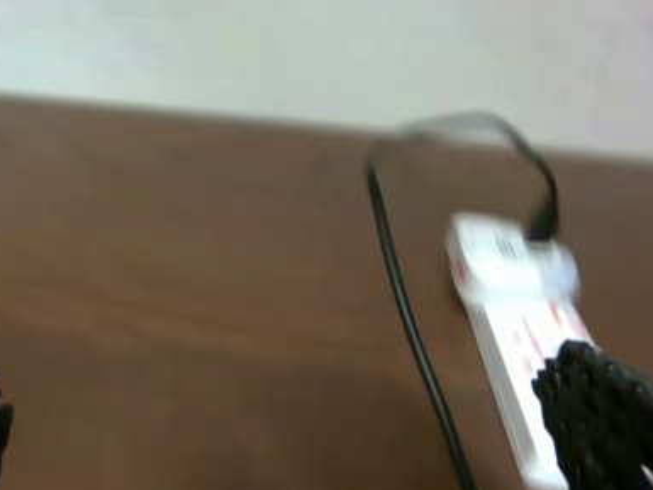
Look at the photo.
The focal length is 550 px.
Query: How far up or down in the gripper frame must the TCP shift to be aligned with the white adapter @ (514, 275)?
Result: down 10.3 cm
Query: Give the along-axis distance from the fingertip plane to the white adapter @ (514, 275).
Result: roughly 21.0 cm
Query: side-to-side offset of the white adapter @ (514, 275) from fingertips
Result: right 15.4 cm
